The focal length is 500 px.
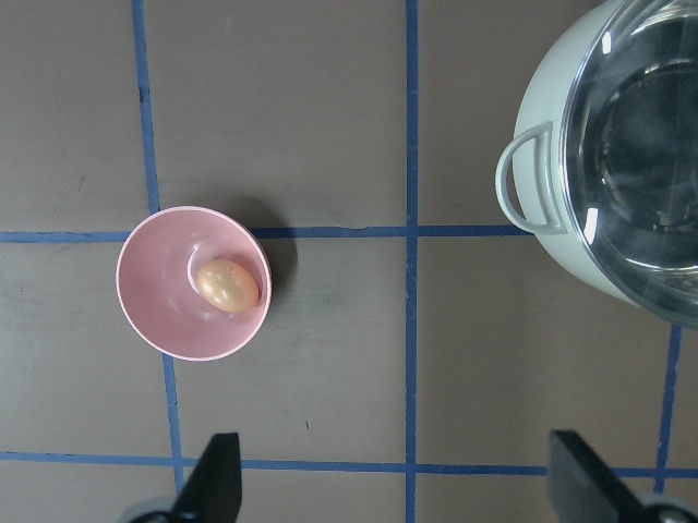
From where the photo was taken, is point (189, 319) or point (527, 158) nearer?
point (527, 158)

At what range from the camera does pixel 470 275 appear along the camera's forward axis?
18.22 inches

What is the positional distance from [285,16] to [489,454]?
44.8 cm

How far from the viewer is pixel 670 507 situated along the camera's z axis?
0.344 ft

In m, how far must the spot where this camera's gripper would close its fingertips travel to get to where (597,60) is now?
0.268

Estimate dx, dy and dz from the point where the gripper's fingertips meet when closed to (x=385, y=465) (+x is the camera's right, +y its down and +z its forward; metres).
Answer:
(0.020, 0.147, 0.345)

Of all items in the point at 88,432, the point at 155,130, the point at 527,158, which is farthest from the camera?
the point at 88,432

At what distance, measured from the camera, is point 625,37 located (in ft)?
1.022

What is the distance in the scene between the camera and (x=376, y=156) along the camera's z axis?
17.70 inches

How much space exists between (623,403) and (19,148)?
0.619 meters

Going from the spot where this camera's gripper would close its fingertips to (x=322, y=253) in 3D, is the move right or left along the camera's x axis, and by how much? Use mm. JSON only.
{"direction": "left", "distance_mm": 41}

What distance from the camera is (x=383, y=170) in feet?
1.481

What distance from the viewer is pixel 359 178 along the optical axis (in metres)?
0.454

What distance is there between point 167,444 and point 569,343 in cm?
41.2

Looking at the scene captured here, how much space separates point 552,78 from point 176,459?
0.494 metres

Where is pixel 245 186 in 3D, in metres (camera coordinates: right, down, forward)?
(-0.099, -0.068, 0.464)

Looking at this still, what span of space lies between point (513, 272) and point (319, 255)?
179 millimetres

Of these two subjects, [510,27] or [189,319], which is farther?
[189,319]

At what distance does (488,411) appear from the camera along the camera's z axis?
19.13 inches

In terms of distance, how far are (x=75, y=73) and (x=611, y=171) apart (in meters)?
0.472

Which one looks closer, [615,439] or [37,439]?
[615,439]

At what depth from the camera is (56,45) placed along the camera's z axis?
1.488ft

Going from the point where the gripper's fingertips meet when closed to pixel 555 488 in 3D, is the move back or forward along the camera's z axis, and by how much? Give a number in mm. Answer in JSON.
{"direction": "back", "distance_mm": 20}

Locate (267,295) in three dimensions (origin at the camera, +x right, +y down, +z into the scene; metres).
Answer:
(-0.072, 0.030, 0.424)

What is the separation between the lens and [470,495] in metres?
0.503

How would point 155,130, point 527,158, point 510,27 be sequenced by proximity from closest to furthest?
point 527,158
point 510,27
point 155,130

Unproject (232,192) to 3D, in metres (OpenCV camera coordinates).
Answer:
(-0.112, -0.063, 0.466)
